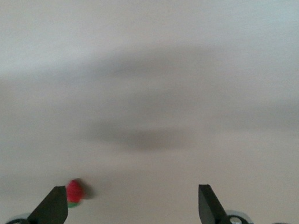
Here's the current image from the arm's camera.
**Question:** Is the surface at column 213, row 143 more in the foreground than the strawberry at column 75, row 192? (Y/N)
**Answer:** Y.

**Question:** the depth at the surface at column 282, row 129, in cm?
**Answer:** 25.5 centimeters.

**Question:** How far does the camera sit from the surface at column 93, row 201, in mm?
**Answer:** 354 millimeters.

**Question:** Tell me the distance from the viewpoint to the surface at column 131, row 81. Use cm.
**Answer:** 28.0 centimeters.

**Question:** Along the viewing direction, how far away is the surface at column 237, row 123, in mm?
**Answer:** 266 millimeters.

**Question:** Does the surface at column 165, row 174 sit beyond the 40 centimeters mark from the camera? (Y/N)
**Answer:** N.

